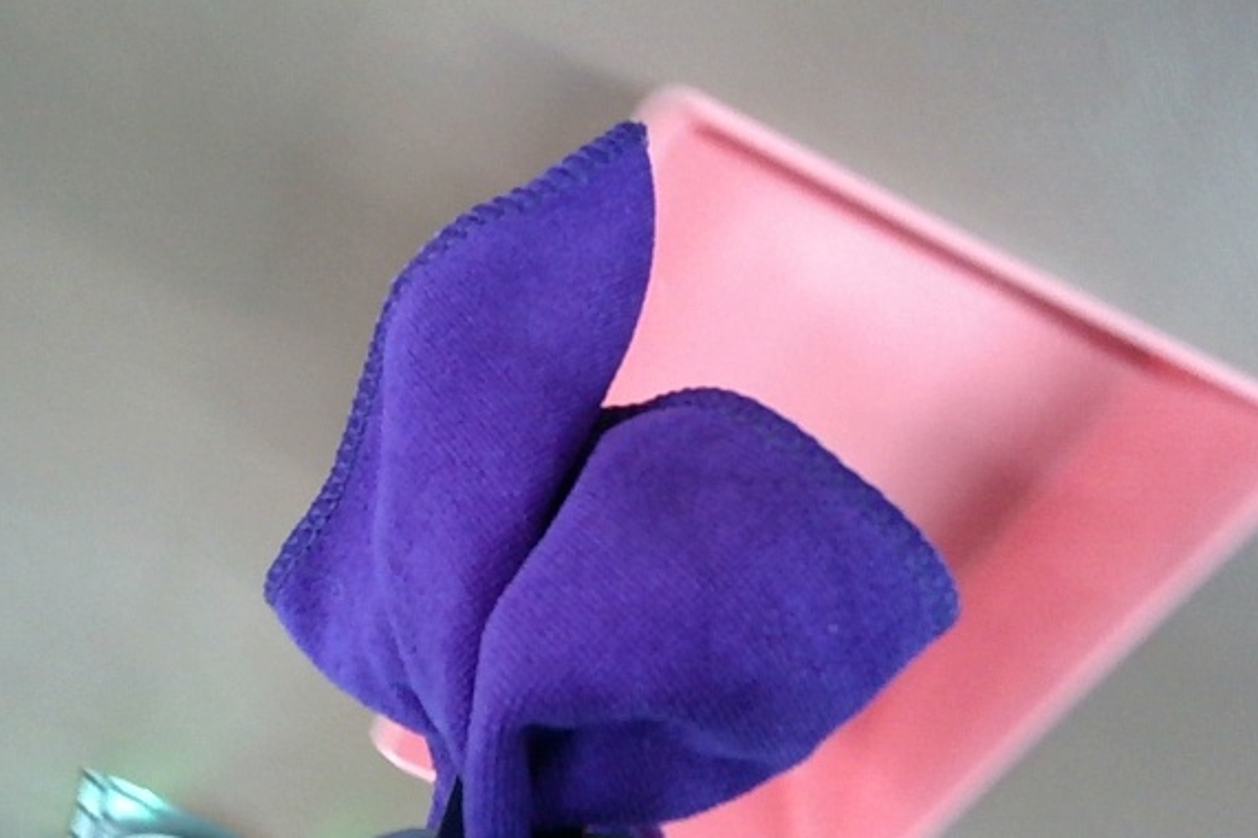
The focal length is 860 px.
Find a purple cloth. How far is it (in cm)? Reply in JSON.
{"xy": [620, 607], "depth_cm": 12.5}
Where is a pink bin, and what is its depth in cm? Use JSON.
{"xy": [1087, 464], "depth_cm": 38.3}
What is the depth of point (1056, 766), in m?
0.484
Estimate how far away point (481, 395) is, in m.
0.141
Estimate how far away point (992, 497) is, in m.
0.412
